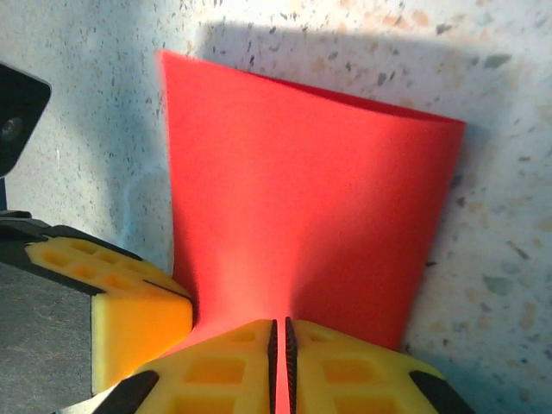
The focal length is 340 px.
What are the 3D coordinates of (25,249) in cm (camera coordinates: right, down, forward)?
(-8.8, 1.4, 11.7)

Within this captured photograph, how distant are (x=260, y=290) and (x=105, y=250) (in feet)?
0.263

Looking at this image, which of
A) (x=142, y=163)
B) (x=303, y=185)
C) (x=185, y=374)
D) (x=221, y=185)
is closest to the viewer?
(x=185, y=374)

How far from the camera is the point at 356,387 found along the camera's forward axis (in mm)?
57

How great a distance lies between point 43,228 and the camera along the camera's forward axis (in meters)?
0.139

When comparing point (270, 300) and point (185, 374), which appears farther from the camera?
point (270, 300)

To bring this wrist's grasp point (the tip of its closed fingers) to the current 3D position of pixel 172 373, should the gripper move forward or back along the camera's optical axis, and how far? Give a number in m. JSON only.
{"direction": "back", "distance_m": 0.031}

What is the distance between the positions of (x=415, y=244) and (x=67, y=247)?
0.127 metres

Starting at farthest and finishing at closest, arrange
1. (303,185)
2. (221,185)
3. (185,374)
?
(221,185), (303,185), (185,374)

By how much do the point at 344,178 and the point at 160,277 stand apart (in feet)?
0.326

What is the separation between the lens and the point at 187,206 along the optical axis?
5.12 inches

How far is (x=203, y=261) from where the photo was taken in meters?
0.127

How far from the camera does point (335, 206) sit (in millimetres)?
80

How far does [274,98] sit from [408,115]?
0.037m

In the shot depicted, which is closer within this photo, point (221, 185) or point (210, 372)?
point (210, 372)

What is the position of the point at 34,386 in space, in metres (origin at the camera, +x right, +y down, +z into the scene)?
(-0.078, 0.056, 0.107)

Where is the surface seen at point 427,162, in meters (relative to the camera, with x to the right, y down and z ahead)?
(0.029, -0.009, 0.064)

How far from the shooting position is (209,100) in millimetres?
111

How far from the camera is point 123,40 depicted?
0.163m

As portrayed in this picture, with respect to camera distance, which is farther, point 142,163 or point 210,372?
point 142,163

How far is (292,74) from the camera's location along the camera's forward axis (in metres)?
0.090

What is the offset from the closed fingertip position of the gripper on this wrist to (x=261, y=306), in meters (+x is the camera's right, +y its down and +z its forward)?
(-0.006, -0.005, 0.012)

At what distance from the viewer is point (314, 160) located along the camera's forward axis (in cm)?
8.3

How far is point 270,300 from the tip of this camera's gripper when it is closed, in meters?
0.012

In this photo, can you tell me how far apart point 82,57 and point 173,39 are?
0.384 feet

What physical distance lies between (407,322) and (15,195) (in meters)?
0.558

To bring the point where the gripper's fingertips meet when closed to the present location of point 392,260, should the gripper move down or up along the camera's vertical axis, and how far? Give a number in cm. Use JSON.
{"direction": "up", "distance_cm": 2.4}
